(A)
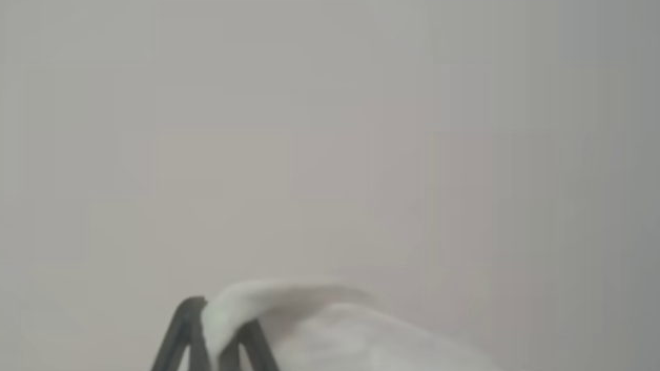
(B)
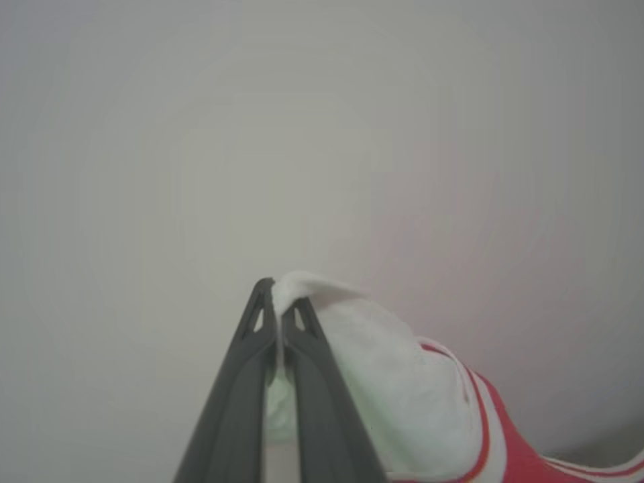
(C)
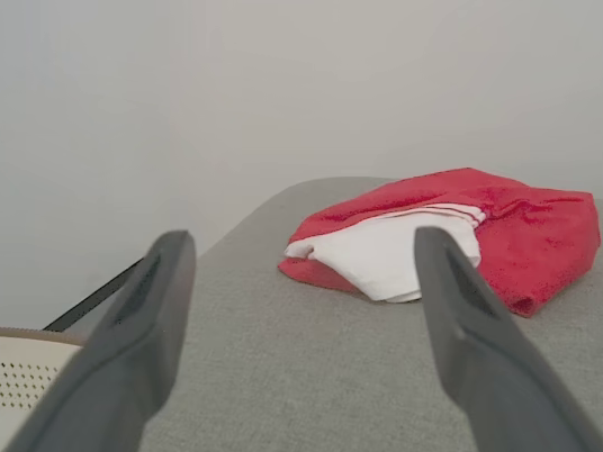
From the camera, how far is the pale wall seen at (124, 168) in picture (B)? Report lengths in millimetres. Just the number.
197
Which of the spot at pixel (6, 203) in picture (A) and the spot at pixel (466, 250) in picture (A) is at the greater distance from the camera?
spot at pixel (466, 250) in picture (A)
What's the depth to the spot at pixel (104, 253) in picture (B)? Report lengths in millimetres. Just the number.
213
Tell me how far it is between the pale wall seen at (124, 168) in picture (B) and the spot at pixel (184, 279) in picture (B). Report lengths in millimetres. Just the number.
84
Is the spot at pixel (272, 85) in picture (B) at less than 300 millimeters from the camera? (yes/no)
Yes
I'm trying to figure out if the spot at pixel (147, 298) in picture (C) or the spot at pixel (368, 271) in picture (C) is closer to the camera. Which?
spot at pixel (147, 298) in picture (C)
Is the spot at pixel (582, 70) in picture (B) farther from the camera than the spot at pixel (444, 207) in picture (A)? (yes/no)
No
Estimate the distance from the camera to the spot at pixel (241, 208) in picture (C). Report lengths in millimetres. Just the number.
982
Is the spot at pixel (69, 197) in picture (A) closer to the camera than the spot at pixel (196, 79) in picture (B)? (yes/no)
No
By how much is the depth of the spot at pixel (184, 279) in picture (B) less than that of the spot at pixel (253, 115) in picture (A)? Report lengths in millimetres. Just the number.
141
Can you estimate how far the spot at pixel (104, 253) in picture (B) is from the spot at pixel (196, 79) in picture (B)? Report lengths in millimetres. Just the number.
131
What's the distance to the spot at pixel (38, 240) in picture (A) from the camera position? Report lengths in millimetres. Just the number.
327
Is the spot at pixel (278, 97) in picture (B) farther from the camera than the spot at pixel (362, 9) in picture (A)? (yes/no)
No
